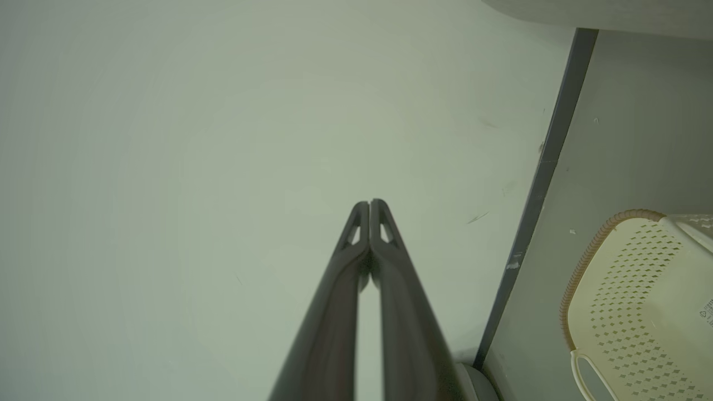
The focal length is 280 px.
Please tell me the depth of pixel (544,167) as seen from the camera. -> 63.9 cm
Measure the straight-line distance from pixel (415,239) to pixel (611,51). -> 54.5 cm
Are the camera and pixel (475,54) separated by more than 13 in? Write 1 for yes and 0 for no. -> 1
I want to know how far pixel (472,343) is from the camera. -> 108.1 cm
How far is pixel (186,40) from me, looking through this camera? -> 41.0 cm
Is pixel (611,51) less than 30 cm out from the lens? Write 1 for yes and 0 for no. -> 0
